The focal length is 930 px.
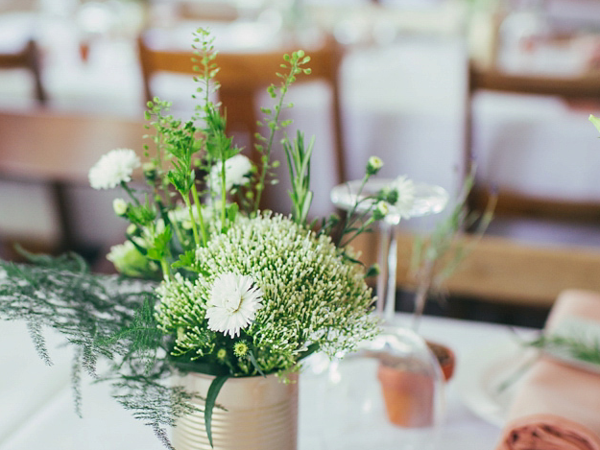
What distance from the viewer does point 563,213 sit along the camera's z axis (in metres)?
2.19

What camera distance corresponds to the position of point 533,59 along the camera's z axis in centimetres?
289

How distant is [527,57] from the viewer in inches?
114

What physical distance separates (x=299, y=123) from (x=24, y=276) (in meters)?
1.56

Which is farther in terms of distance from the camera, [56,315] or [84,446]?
[84,446]

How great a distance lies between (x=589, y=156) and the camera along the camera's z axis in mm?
2236

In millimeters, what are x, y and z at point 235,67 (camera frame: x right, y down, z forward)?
(-129, -312, 1859)

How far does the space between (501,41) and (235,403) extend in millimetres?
2415

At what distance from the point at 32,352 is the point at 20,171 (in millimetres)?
575

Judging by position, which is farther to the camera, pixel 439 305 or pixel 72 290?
pixel 439 305

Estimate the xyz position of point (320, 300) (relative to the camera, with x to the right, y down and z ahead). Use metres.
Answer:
(0.01, 0.05, 0.67)

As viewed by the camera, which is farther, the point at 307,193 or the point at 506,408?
the point at 506,408

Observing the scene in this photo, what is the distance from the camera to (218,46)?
270cm

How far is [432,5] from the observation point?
4.02 meters

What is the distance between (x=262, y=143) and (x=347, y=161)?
1626 mm

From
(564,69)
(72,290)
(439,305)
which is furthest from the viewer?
(564,69)

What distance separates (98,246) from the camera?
101 inches

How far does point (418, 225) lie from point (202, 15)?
56.1 inches

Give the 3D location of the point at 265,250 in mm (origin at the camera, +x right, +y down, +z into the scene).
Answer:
(-25, 19, 669)

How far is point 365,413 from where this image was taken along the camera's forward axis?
3.06 feet

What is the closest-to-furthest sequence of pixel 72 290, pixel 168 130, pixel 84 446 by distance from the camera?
1. pixel 168 130
2. pixel 72 290
3. pixel 84 446

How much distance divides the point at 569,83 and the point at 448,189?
525 mm

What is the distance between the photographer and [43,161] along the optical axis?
1.62 m
